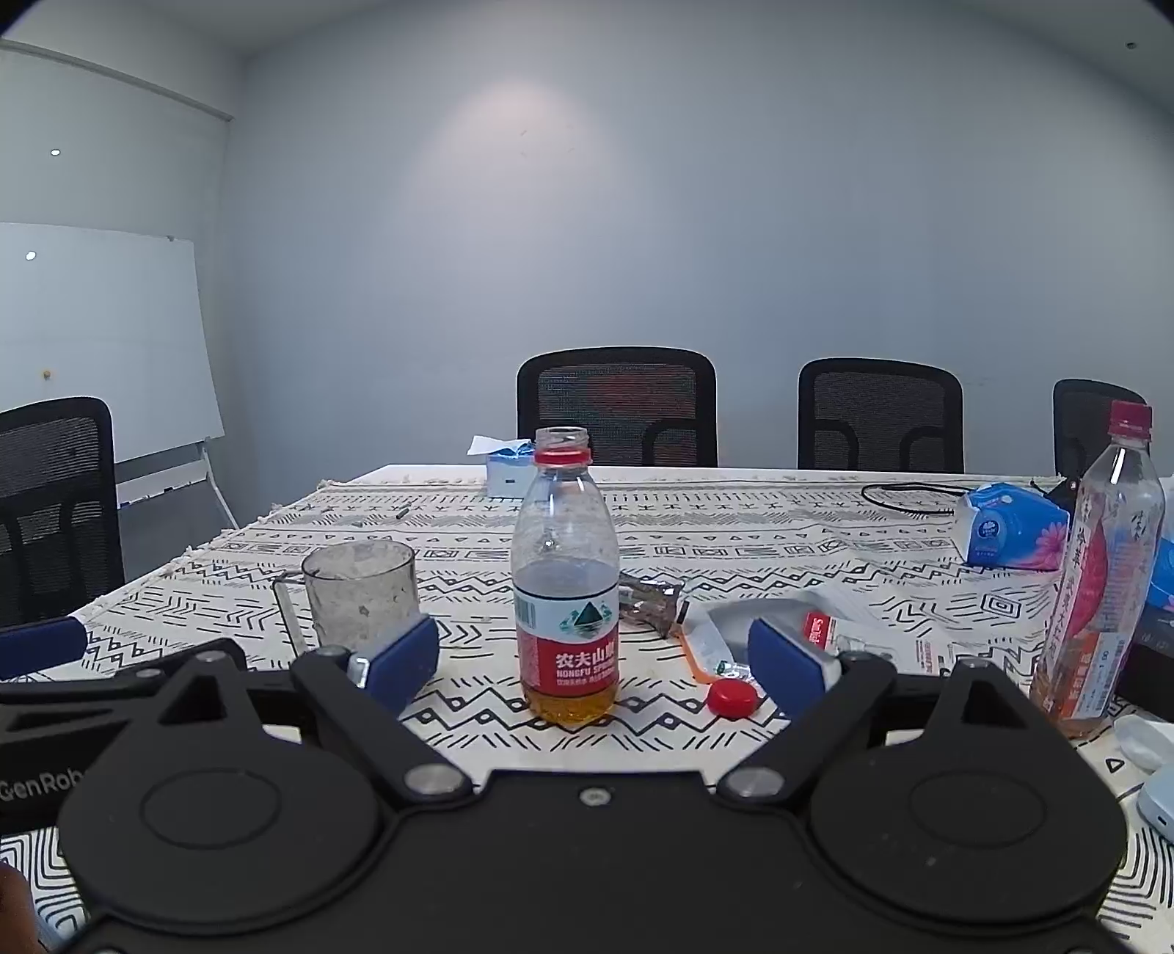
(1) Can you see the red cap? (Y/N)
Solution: Y
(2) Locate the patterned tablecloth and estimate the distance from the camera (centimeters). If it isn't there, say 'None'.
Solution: 771,528, 70 centimetres
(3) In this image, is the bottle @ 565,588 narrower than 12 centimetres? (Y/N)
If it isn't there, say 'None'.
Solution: Y
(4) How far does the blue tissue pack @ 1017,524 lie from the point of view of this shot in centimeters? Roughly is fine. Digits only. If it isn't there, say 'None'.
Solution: 49
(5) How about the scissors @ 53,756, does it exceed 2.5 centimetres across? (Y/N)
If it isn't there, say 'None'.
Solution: None
